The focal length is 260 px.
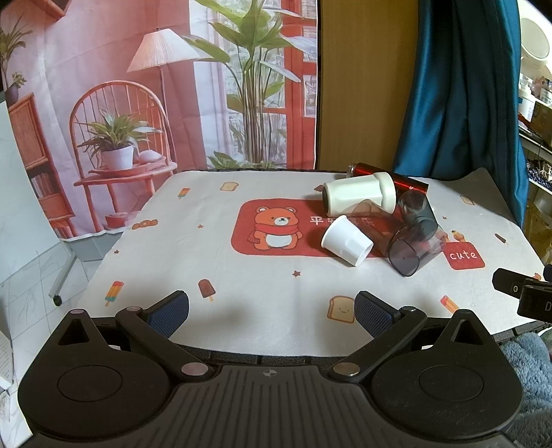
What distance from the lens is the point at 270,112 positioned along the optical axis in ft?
2.490

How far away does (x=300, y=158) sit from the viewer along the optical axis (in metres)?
0.867

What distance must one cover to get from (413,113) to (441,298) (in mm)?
464

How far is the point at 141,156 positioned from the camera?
2.588ft

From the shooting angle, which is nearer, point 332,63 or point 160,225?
point 160,225

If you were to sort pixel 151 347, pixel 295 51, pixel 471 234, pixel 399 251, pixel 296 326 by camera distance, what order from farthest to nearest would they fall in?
pixel 295 51 > pixel 471 234 > pixel 399 251 > pixel 296 326 > pixel 151 347

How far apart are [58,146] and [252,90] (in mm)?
756

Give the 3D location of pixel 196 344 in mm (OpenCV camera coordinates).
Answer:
(-96, 144, 298)

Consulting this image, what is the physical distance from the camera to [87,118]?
0.654 m

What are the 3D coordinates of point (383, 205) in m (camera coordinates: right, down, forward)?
(0.213, -0.051, 0.457)

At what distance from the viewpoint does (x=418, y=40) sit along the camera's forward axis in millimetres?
408

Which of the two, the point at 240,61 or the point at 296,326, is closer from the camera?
the point at 296,326

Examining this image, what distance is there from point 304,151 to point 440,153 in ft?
1.491

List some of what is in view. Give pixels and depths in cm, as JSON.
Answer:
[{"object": "cream cup", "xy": [359, 196], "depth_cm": 45.5}, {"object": "small white cup", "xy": [347, 240], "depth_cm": 38.0}, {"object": "white patterned tablecloth", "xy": [242, 276], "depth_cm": 39.0}]

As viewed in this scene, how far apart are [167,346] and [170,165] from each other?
872 mm

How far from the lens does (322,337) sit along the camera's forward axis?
1.002 feet

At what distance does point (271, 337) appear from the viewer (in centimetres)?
30.8

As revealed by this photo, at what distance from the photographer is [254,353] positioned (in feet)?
0.954
